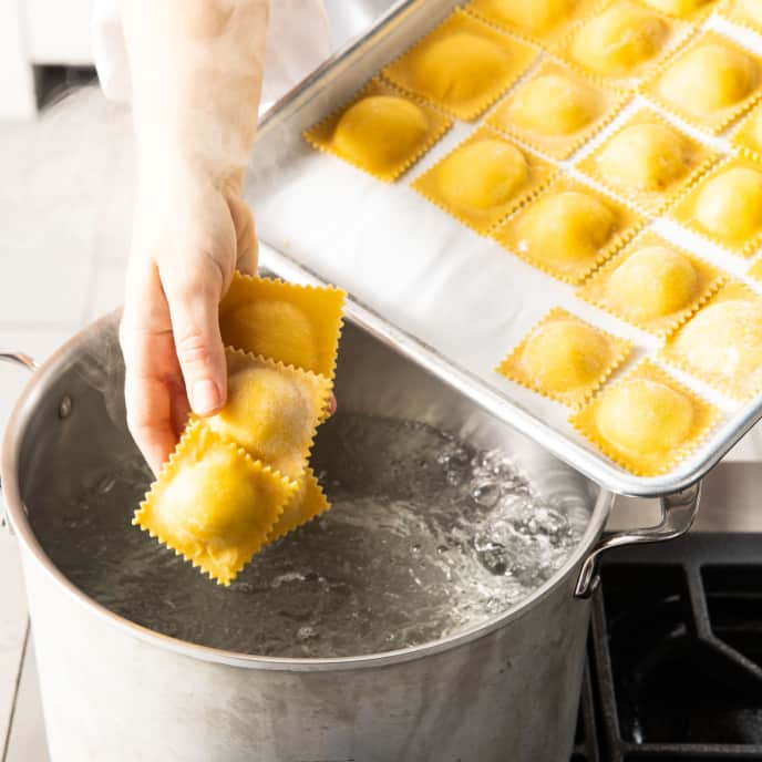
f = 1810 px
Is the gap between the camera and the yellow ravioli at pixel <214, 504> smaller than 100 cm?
Yes.
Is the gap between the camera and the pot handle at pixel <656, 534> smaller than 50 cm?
No.
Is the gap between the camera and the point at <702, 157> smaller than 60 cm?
No.
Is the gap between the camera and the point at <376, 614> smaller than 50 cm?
No.
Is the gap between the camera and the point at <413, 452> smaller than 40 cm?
No.
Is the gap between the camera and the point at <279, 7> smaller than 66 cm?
No.
